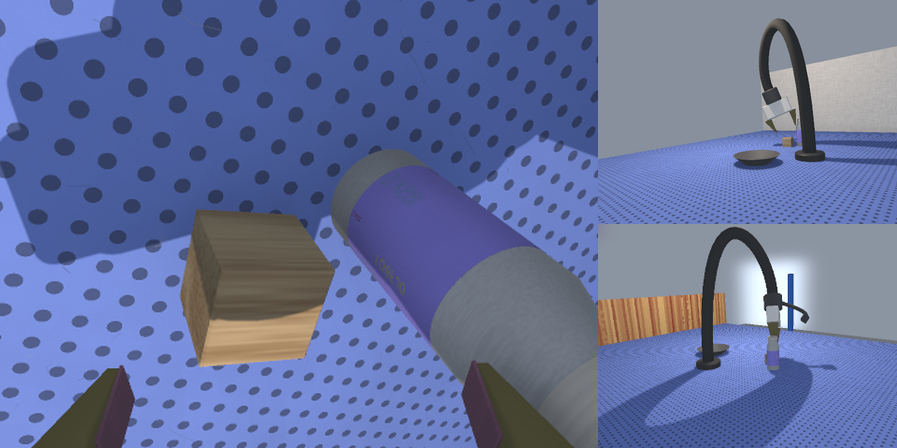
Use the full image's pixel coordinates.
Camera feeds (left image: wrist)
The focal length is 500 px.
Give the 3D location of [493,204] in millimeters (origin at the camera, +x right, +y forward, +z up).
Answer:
(87, 223, 9)

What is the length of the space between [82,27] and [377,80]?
0.092m

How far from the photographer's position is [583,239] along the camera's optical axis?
0.263 meters

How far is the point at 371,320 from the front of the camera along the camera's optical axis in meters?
0.233

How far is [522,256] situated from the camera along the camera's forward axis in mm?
129

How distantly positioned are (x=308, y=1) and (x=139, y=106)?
0.191 ft

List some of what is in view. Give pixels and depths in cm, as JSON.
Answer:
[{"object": "block", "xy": [252, 286], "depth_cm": 14.6}, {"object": "bottle", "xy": [499, 304], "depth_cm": 12.1}]

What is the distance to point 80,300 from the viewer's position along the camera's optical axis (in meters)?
0.170

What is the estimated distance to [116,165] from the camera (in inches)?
5.93

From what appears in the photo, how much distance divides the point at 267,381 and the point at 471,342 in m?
0.127

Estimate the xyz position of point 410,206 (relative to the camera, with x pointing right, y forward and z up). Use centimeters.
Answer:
(3.5, 15.5, 0.5)

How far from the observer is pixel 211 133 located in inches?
6.16

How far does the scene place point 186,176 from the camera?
0.161 metres

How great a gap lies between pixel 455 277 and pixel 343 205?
0.192 feet

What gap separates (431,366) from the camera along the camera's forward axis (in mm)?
272
